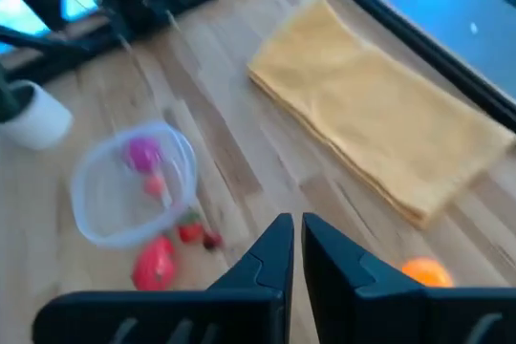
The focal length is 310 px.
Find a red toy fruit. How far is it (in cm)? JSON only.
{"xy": [153, 275], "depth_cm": 37.1}
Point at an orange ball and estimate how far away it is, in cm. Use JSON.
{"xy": [422, 268], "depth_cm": 33.4}
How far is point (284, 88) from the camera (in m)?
0.515
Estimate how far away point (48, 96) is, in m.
0.547
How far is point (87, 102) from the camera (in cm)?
60.5
